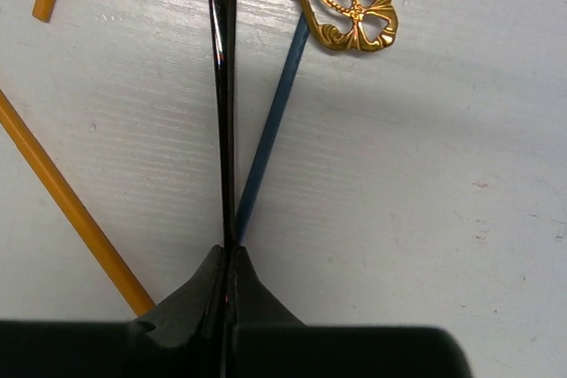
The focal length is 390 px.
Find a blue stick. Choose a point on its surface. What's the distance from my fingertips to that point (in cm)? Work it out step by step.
Where the fingertips would meet: at (230, 256), depth: about 14.9 cm
Blue stick: at (271, 127), depth: about 13.8 cm
Forward = object depth - fingertip depth = 13.8 - 14.9 = -1.1 cm
Right of the fingertips: about 1.5 cm
Down from the fingertips: about -4.6 cm
Distance = sqrt(forward^2 + right^2 + down^2) = sqrt((-1.1)^2 + 1.5^2 + (-4.6)^2) = 5.0 cm
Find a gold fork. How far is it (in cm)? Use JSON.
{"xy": [342, 6], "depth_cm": 12.3}
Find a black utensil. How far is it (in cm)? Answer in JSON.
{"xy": [222, 116], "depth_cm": 13.5}
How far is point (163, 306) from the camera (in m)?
0.089
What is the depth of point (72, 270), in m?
0.159
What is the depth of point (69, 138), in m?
0.141
